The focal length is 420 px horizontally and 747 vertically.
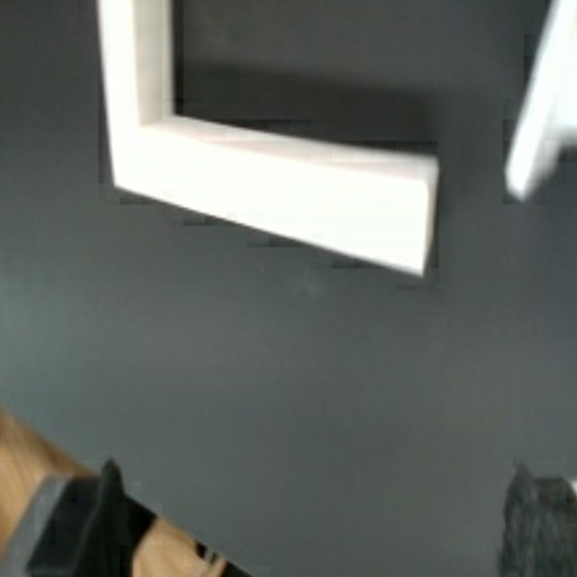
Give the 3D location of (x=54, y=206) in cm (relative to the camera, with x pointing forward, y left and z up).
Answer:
(31.0, 17.1, 3.4)

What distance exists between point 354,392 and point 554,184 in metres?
0.11

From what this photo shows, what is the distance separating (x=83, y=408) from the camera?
347mm

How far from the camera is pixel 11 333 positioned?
0.37 meters

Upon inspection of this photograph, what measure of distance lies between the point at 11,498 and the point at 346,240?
146.1 cm

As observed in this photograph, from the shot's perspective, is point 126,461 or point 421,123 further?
point 126,461

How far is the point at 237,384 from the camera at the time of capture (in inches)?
10.57

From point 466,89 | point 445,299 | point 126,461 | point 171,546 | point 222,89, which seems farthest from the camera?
point 171,546

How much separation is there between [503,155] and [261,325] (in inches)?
5.39

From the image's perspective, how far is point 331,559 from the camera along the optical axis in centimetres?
26.5

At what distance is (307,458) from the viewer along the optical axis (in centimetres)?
25.6

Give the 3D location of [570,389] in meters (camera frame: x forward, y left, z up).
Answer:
(0.183, -0.123, -0.025)

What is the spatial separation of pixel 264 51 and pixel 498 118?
0.11m

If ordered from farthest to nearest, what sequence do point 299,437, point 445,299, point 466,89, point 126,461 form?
1. point 126,461
2. point 299,437
3. point 445,299
4. point 466,89

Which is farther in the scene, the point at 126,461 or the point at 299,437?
the point at 126,461

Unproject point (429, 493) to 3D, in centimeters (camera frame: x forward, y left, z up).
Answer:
(22.5, -7.5, -6.2)

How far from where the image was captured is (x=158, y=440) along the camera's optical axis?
315mm

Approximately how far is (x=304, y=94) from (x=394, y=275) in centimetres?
6.8

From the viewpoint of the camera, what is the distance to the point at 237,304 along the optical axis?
255 mm

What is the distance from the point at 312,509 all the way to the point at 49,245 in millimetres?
227

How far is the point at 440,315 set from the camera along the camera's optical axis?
7.94 inches

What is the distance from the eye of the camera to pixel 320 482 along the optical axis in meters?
0.26

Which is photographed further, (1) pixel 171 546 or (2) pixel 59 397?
(1) pixel 171 546
